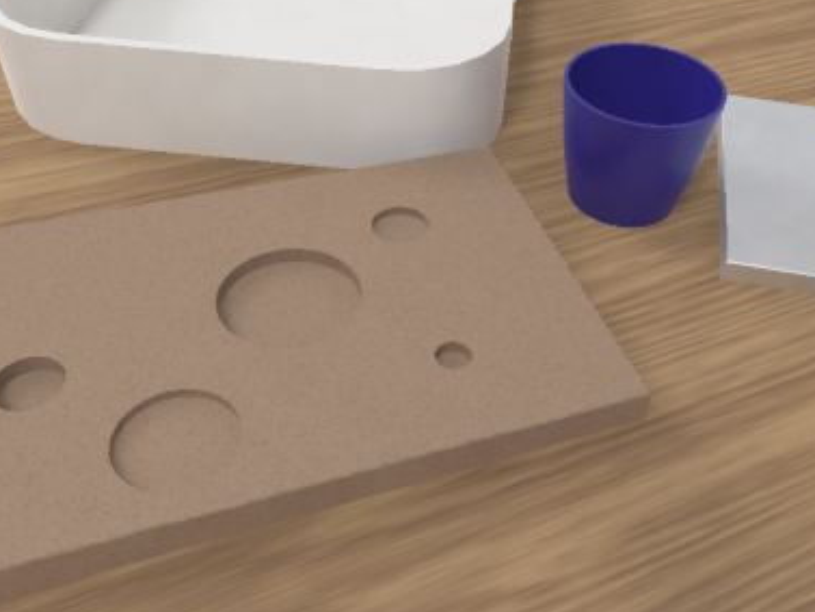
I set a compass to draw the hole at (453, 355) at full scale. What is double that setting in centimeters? 1.1 cm
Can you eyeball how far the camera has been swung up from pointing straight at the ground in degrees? 45 degrees
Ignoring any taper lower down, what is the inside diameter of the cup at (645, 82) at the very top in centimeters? 5.2 cm
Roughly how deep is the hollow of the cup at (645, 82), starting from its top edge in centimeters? 4.4 cm
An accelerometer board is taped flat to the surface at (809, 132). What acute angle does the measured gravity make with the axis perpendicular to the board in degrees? 0 degrees
